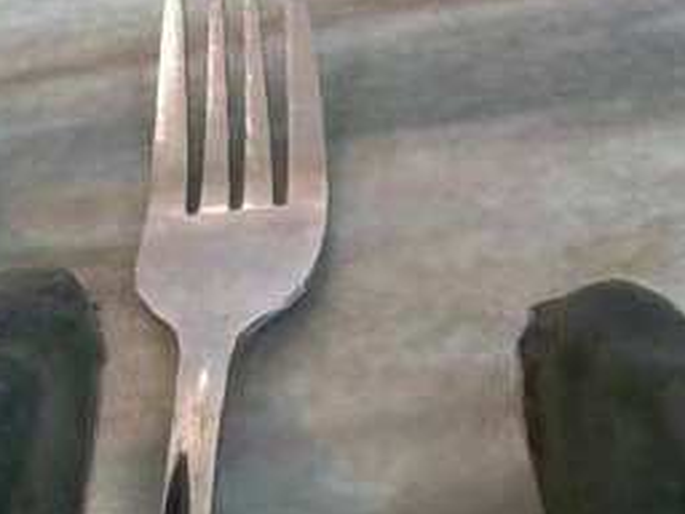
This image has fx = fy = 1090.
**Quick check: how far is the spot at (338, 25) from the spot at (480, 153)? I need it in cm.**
3.4 centimeters.

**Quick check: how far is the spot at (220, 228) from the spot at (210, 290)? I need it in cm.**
1.0 centimeters.

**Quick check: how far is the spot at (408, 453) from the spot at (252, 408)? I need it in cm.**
1.7 centimeters.

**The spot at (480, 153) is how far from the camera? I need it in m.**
0.133 meters.

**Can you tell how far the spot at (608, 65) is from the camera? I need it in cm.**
14.1 centimeters.

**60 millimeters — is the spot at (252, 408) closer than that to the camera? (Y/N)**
N.

